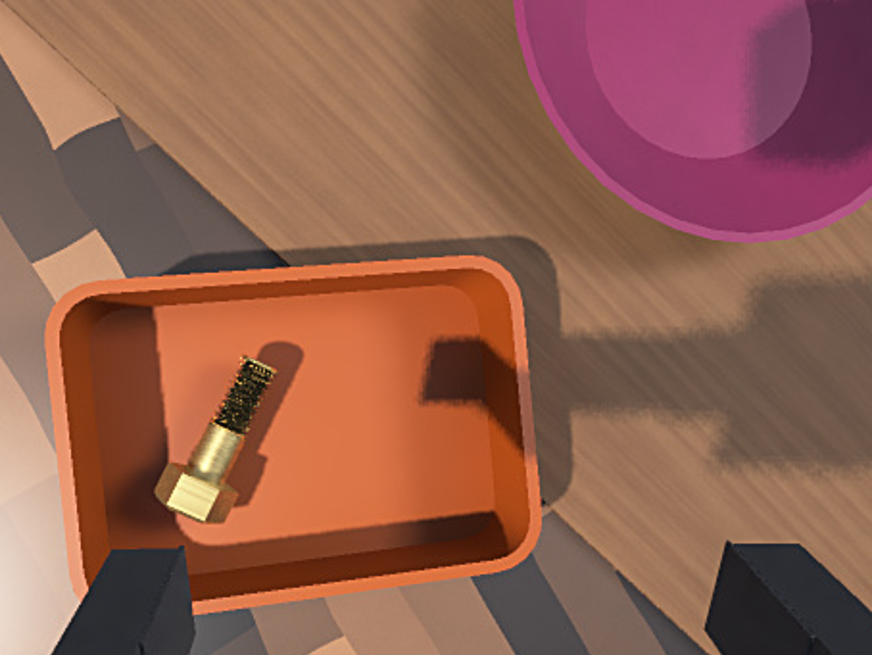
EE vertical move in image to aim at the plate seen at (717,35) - up
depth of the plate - 8.6 inches
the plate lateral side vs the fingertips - right
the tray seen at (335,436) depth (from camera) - 7.9 inches
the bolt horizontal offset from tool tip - 2.1 inches left
